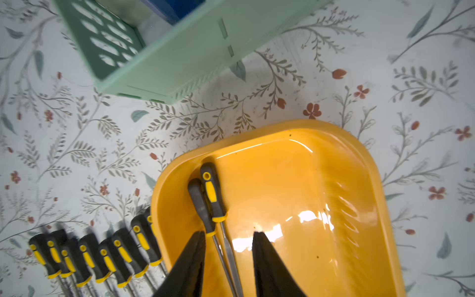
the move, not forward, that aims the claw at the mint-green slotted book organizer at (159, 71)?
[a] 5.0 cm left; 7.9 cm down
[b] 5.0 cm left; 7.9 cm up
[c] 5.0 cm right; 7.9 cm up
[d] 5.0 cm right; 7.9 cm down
[b] 5.0 cm left; 7.9 cm up

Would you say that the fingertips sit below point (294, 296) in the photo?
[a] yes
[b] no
[b] no

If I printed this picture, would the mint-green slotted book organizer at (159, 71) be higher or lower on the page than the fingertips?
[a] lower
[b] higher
[b] higher

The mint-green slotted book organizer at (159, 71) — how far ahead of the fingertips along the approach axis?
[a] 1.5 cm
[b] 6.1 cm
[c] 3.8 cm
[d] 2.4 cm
[b] 6.1 cm

